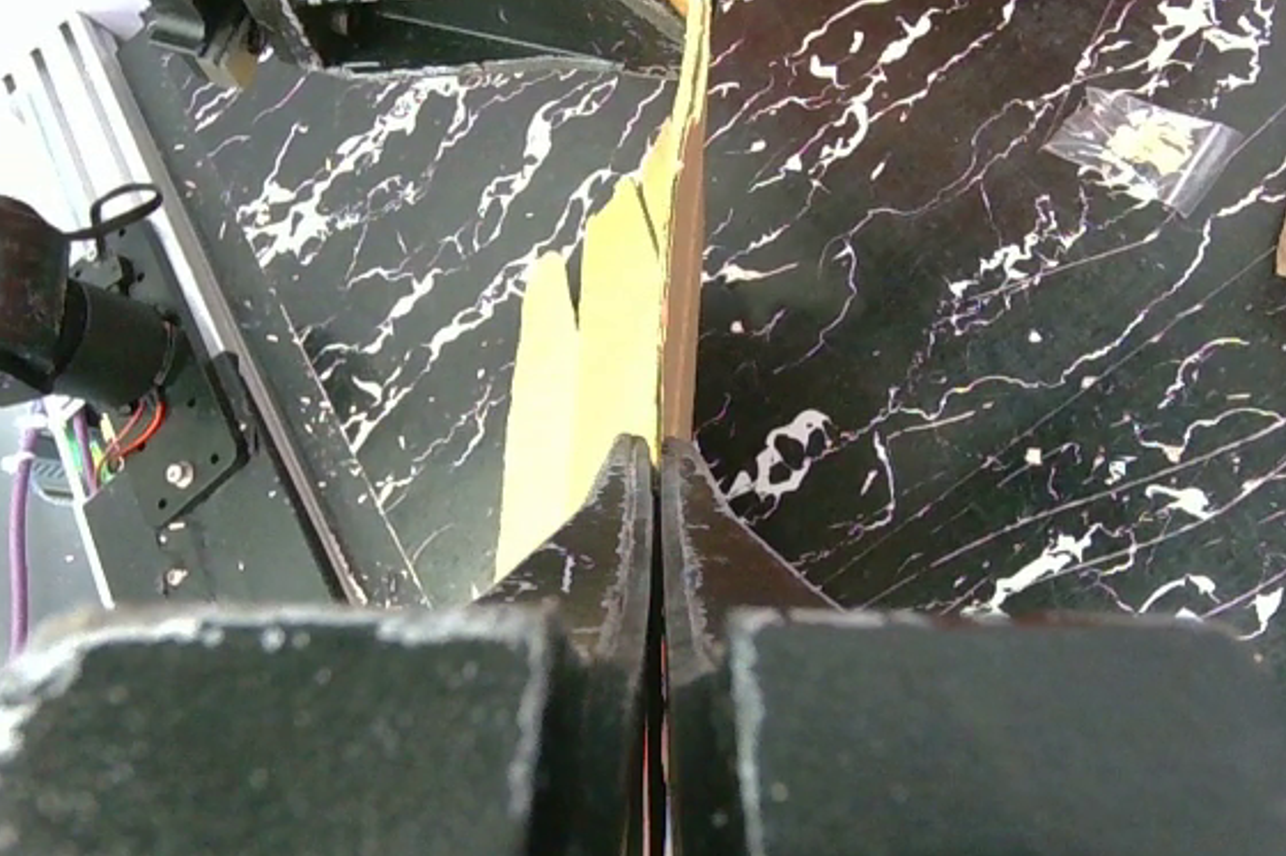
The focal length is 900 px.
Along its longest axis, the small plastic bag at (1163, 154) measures 6 centimeters.
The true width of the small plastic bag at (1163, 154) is 4 centimeters.
